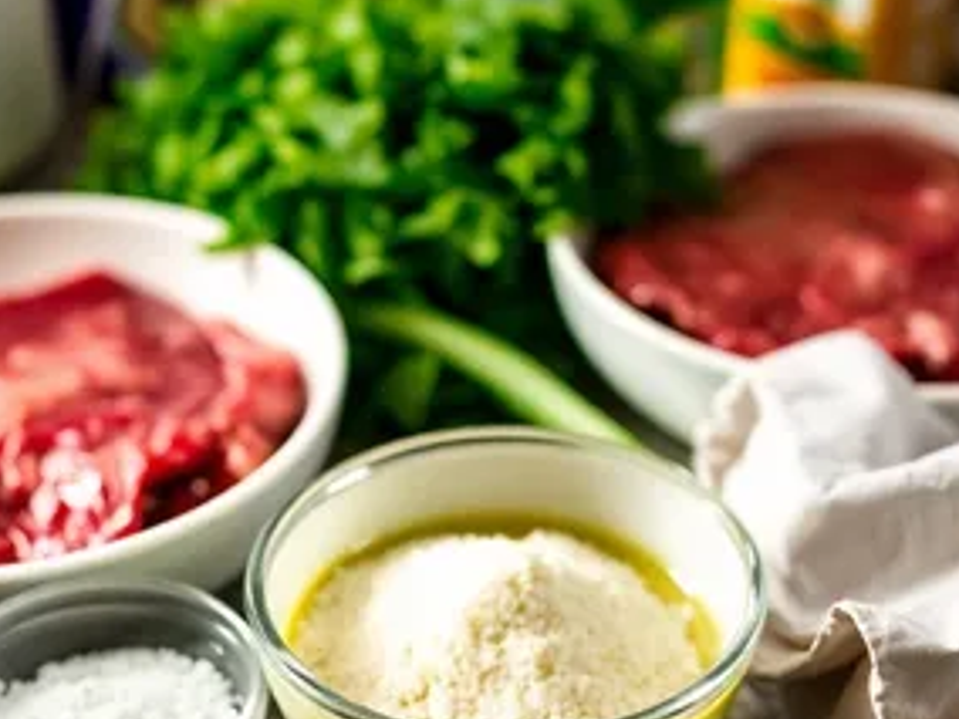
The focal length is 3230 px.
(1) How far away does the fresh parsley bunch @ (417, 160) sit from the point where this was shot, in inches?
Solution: 44.5 in
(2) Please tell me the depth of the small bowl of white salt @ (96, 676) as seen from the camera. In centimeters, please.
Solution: 99.0 cm
